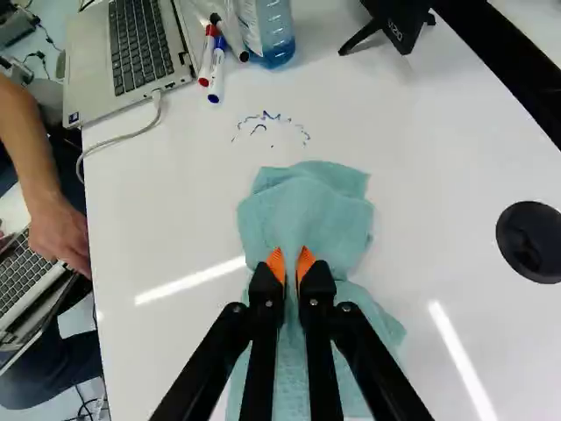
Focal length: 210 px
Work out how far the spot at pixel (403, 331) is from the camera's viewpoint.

About 19.4 centimeters

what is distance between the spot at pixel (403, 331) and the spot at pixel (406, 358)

About 3.2 centimeters

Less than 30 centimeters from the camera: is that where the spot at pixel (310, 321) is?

Yep

